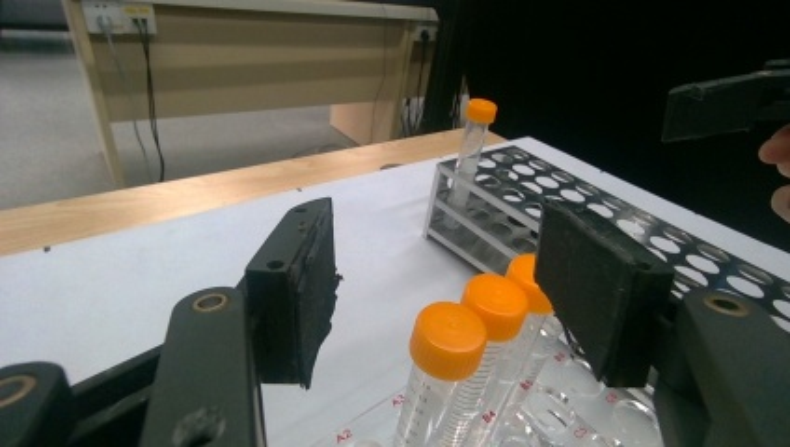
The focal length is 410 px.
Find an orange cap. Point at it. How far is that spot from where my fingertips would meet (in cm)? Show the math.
Where the fingertips would meet: at (430, 230), depth ≈ 11.2 cm
Orange cap: at (448, 336), depth ≈ 11.1 cm
Ahead = object depth - fingertip depth = 11.1 - 11.2 = -0.1 cm
Right of the fingertips ≈ 0.5 cm
Down from the fingertips ≈ 2.9 cm
Total distance = sqrt(ahead^2 + right^2 + down^2) = sqrt((-0.1)^2 + 0.5^2 + 2.9^2) = 2.9 cm
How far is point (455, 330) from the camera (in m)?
0.11
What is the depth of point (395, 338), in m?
0.27
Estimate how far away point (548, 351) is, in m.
0.18
